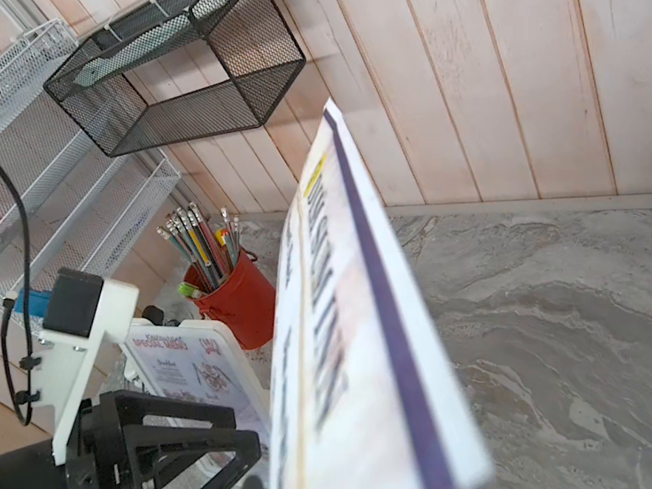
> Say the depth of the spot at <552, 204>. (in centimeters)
60.2 centimeters
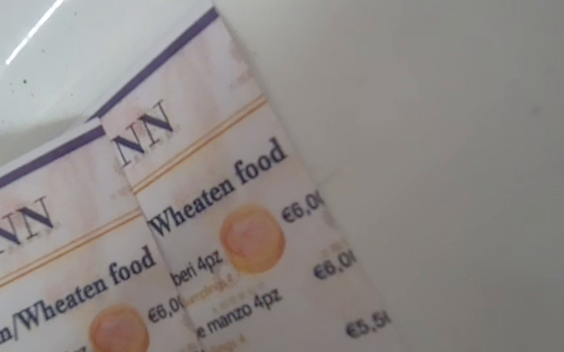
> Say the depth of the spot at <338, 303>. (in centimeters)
9.2 centimeters
